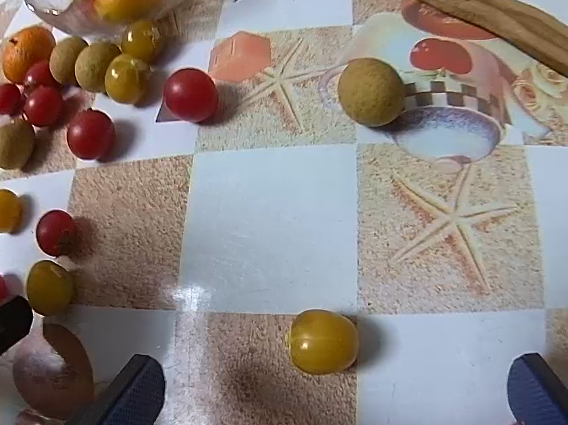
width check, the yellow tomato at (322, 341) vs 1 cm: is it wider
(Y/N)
Y
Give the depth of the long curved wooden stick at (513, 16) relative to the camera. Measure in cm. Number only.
16
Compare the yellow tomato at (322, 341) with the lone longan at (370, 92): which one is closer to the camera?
yellow tomato
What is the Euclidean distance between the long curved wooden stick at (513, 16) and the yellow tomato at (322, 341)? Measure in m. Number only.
0.16
